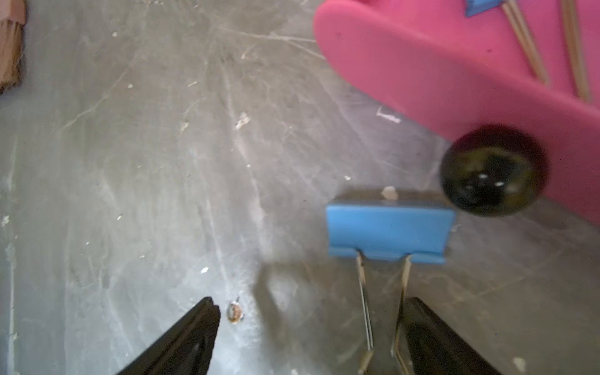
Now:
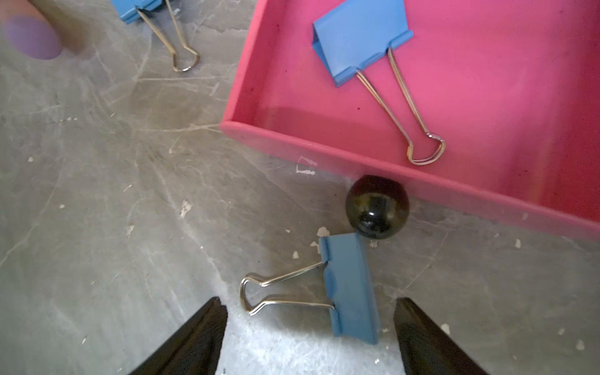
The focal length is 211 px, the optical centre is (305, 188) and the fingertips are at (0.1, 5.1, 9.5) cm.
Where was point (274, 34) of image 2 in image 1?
out of view
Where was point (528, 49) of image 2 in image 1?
out of view
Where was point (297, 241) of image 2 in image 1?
[355, 193]
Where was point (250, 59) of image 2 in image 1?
out of view
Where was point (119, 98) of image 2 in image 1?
out of view
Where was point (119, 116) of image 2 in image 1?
[202, 9]
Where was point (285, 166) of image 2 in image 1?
[365, 104]
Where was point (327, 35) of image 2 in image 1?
out of view
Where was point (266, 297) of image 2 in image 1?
[302, 240]
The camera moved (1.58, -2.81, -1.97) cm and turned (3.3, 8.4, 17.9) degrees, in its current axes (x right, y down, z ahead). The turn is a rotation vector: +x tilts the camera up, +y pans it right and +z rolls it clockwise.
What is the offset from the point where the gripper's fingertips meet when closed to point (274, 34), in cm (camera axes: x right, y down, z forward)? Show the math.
Match in image 1: out of view, so can't triangulate
Depth by eye ≈ 12.5 cm
Right of the camera ≈ -1.9 cm
Down from the camera ≈ -8.5 cm
Offset = (right, down, depth) − fingertips = (-1.9, -8.5, 12.5) − (0.1, 5.1, 9.5) = (-2.0, -13.6, 3.0) cm
Would the fingertips close on that exact spot? no
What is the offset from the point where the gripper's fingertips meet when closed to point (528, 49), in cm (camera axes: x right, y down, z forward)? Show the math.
Match in image 1: out of view, so can't triangulate
Depth by eye ≈ 12.0 cm
Right of the camera ≈ 12.7 cm
Down from the camera ≈ -7.4 cm
Offset = (right, down, depth) − fingertips = (12.7, -7.4, 12.0) − (0.1, 5.1, 9.5) = (12.6, -12.5, 2.5) cm
Would the fingertips close on that exact spot? no
